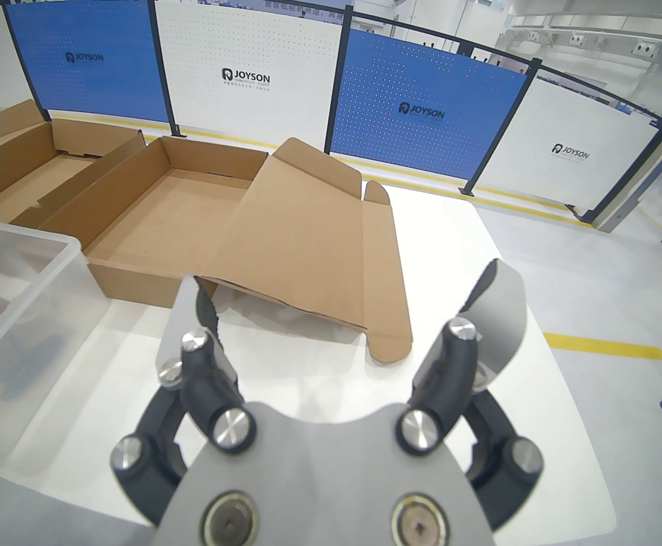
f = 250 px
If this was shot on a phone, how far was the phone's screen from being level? about 41 degrees
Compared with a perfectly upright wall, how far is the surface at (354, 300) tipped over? about 67 degrees
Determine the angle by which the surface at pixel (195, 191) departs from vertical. about 89 degrees
